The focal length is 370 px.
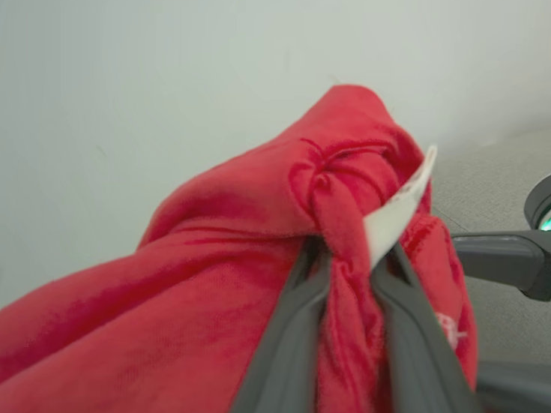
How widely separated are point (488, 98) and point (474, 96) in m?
0.065

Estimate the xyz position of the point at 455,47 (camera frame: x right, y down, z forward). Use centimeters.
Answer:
(42.7, -38.3, 80.4)

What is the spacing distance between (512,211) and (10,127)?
0.734 meters

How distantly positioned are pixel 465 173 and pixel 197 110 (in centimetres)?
48.9

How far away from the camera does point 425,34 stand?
0.753 metres

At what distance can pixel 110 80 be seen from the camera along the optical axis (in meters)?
0.580

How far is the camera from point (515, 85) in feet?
3.153

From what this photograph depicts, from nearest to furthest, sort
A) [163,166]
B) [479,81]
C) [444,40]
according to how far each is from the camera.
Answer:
[163,166], [444,40], [479,81]

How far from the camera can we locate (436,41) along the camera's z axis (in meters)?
0.772

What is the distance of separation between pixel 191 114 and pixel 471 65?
0.698 metres

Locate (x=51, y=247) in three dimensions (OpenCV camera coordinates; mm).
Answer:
(-367, 68, 672)

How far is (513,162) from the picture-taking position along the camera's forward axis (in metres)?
0.627

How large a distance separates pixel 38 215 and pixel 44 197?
0.108 ft

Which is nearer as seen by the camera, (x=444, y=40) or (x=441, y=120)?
(x=444, y=40)

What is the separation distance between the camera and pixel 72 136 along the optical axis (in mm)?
600

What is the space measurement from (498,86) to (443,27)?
1.032 feet

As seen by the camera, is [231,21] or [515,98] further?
[515,98]

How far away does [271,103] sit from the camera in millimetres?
697

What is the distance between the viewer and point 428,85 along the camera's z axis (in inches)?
32.65

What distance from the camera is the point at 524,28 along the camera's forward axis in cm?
86.1

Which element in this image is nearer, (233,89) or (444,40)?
(233,89)

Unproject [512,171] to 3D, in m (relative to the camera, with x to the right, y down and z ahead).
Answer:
(0.432, -0.065, 0.601)

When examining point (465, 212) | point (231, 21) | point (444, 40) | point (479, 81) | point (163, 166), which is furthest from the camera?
point (479, 81)
